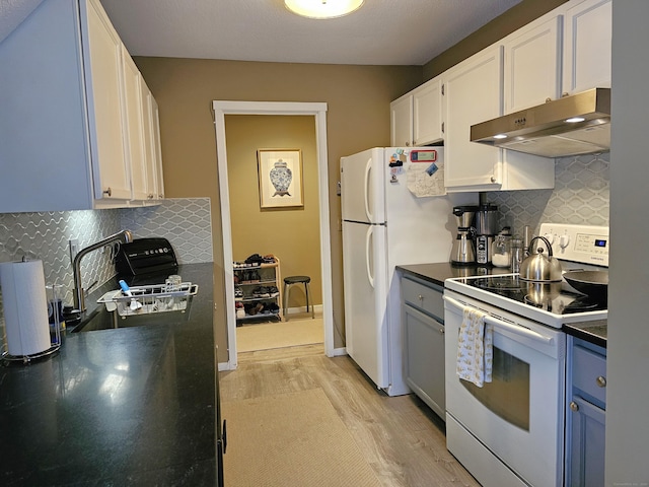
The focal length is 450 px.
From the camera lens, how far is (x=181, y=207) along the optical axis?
11.4ft

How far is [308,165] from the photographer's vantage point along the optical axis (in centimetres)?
526

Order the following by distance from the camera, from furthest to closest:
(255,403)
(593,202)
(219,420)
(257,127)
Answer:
(257,127)
(255,403)
(593,202)
(219,420)

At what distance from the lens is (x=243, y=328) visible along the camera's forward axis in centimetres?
483

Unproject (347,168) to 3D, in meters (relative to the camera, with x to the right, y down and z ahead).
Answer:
(0.17, -0.57, 3.40)

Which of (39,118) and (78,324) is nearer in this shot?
(39,118)

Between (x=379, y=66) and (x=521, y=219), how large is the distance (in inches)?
70.5

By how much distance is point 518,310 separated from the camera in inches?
68.1

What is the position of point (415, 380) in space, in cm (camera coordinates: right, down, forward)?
(58, 88, 285)

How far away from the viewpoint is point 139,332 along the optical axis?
1671 millimetres

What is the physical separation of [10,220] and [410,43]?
2723 millimetres

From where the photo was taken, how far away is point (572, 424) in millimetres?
1522

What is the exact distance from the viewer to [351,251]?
11.4 ft

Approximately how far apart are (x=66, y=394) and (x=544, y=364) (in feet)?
5.01

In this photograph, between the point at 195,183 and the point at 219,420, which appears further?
the point at 195,183

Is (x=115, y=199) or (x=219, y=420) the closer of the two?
(x=219, y=420)

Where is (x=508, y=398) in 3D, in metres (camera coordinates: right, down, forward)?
(0.75, 0.63, 1.82)

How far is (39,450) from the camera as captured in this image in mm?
883

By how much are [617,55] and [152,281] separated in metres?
2.70

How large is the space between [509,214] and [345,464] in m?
1.82

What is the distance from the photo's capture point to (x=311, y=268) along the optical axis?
538 cm

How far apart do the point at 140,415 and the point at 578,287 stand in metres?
1.63

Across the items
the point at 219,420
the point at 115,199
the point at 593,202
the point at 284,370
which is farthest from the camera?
the point at 284,370
